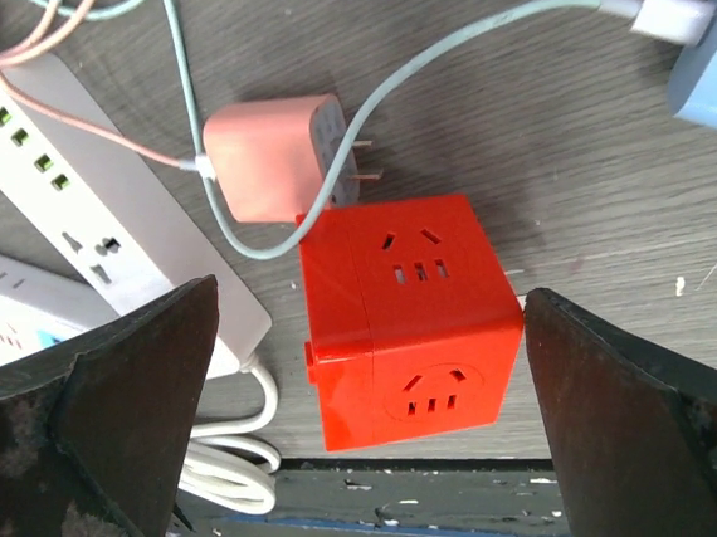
| sideways move to the white power strip at (9, 307) | left by 20.0cm |
| forward gap from the jaw tips along the approach axis to the white power strip at (9, 307) | 7.5cm |
